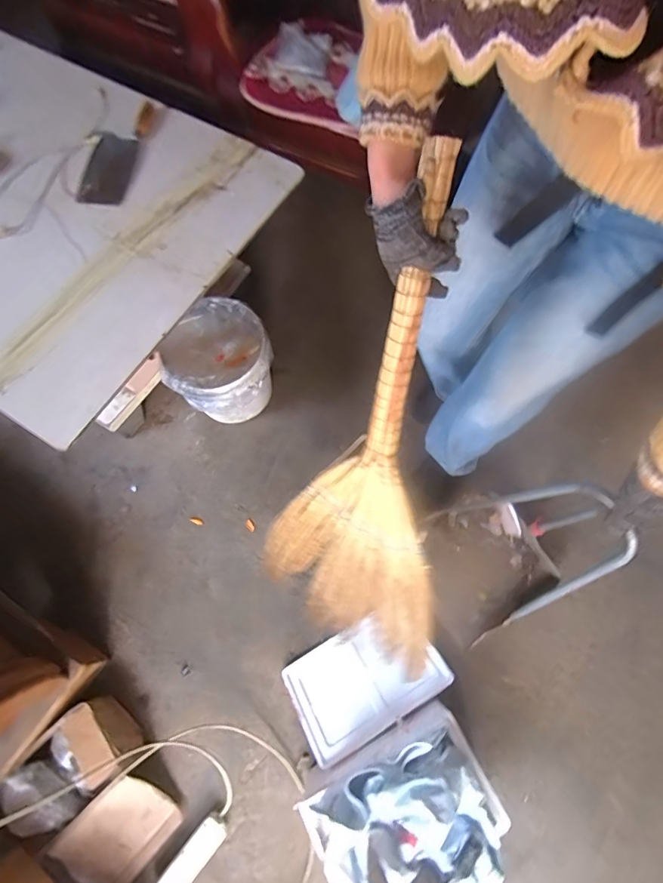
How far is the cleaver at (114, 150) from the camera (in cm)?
100.8
